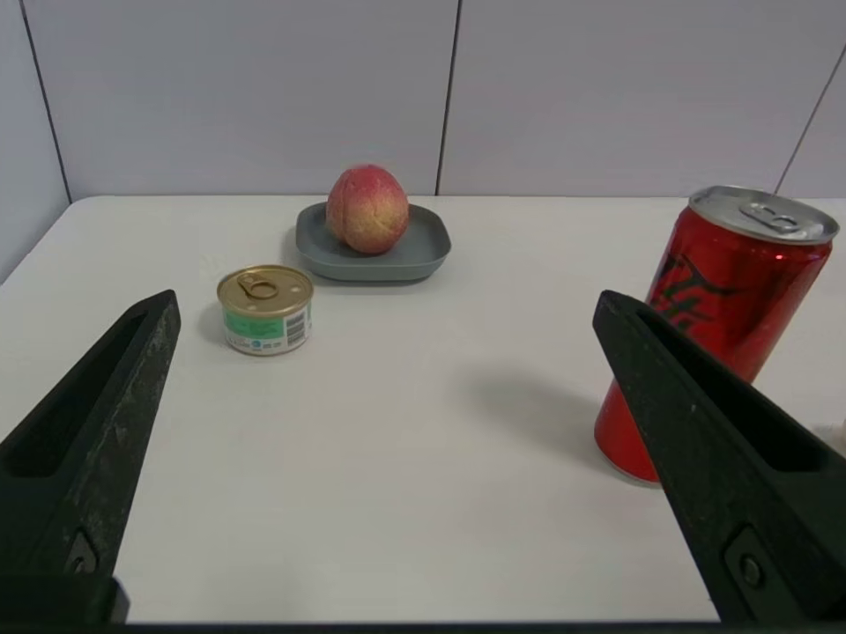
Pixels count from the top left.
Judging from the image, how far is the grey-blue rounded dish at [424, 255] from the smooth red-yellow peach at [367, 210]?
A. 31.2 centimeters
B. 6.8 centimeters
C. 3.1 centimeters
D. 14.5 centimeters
B. 6.8 centimeters
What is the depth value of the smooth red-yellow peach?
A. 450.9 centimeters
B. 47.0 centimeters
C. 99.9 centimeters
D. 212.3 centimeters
B. 47.0 centimeters
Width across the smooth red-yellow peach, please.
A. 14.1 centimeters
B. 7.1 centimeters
B. 7.1 centimeters
